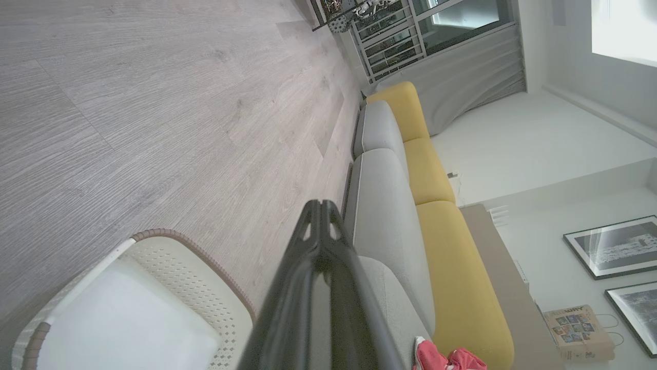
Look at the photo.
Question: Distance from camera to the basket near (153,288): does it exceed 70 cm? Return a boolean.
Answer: False

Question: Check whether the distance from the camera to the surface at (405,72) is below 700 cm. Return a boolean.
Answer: True

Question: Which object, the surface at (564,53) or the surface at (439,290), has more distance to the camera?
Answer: surface at (564,53)

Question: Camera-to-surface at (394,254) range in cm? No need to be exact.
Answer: 103

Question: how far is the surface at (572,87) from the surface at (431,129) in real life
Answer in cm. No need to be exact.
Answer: 162

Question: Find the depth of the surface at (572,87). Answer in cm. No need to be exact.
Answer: 278

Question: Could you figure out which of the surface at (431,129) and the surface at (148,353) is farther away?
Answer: surface at (431,129)

